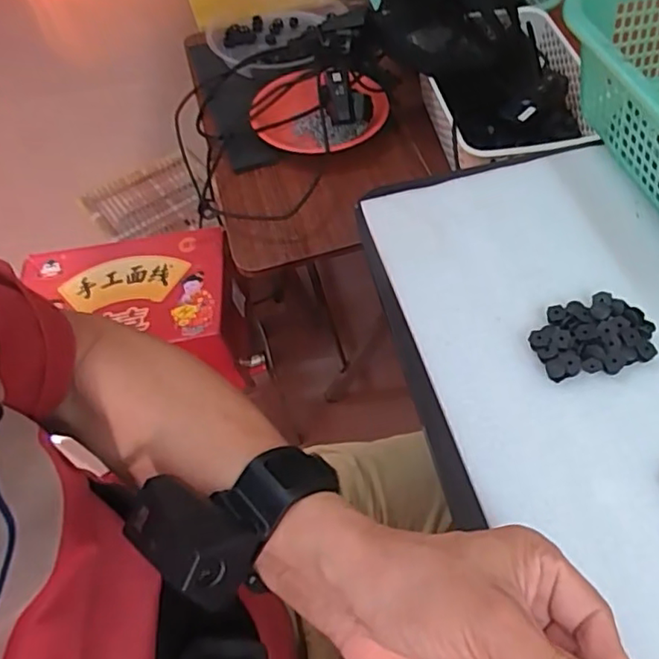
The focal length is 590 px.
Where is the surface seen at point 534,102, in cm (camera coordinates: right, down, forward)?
(27.7, -30.3, 73.7)

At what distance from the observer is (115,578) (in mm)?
309

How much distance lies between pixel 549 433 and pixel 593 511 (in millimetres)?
50

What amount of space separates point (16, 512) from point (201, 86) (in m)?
0.809

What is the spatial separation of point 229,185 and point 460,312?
0.515 m

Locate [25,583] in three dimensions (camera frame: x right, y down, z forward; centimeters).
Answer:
(-12.4, 10.7, 27.8)

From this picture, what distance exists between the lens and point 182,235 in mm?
895

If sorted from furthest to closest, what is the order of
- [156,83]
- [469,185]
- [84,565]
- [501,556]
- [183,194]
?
[156,83] → [183,194] → [469,185] → [84,565] → [501,556]

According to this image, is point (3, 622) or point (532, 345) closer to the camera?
point (3, 622)

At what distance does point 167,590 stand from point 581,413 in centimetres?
24.8

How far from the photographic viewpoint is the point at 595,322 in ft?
1.201

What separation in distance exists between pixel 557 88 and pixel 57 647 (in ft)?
2.538

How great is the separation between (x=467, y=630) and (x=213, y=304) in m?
0.647

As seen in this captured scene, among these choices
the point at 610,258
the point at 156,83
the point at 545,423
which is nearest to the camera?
the point at 545,423

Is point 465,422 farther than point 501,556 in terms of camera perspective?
Yes

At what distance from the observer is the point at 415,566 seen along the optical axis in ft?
0.808

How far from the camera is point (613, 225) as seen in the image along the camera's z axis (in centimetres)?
42.5

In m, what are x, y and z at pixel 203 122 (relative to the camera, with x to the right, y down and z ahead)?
(-0.173, -0.305, 0.895)

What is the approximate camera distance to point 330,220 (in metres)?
0.773

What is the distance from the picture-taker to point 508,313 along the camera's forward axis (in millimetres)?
396

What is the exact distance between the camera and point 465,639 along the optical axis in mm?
228

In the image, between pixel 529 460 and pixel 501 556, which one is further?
pixel 529 460

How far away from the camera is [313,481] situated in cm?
29.4
